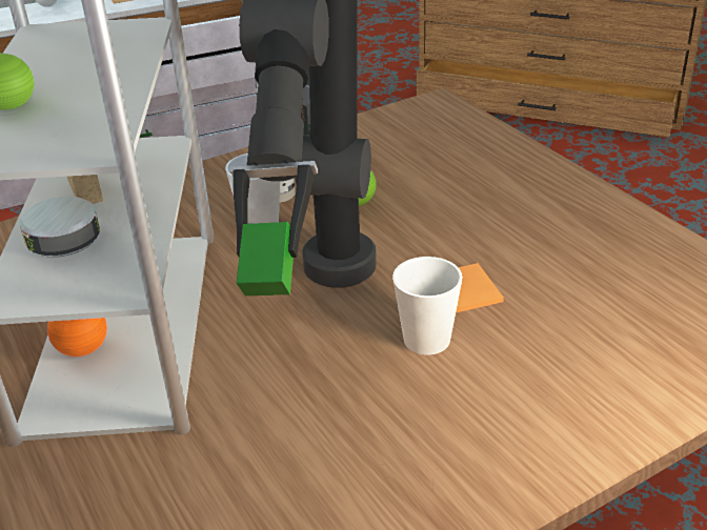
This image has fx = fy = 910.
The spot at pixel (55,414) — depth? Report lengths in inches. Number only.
42.7
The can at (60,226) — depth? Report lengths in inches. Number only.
40.8
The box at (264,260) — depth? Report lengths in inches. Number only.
36.3
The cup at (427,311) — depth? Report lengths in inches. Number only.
43.4
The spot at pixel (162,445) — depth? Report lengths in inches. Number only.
41.2
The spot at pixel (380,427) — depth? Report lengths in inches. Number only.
41.5
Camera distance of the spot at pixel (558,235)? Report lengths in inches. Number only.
53.7
